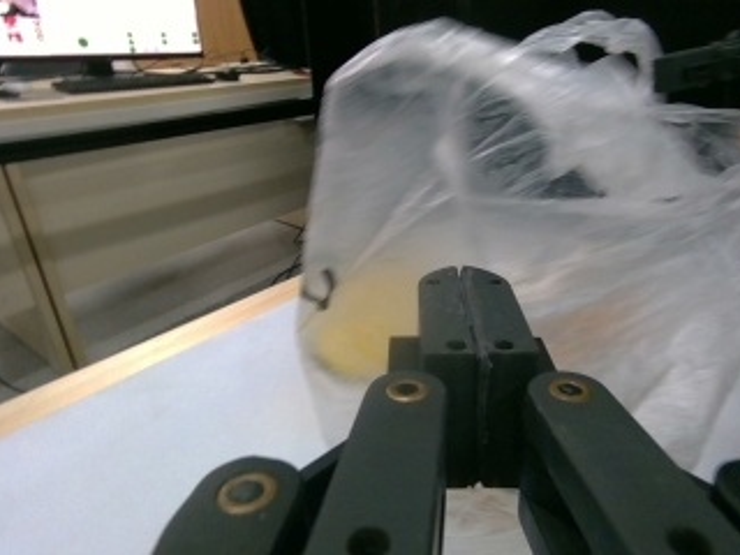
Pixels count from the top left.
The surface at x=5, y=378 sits 4.7 feet from the camera.
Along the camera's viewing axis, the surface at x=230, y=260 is 7.0 feet out.
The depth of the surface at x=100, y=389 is 1.4 feet.
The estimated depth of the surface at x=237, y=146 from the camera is 5.9 feet.
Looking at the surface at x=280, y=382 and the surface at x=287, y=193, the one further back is the surface at x=287, y=193.
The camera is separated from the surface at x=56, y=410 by 1.4 feet.
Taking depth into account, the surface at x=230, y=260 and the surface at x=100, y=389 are 5.7 feet apart.
